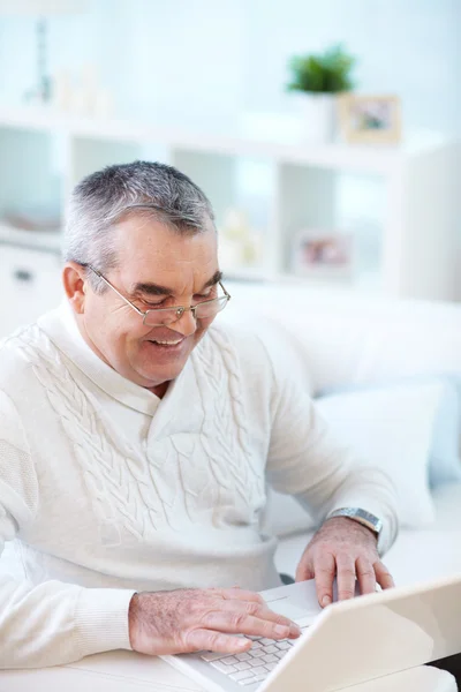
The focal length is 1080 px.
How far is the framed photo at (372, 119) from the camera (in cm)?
329.1
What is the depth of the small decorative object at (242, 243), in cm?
362.9
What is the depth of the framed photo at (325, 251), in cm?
351.0
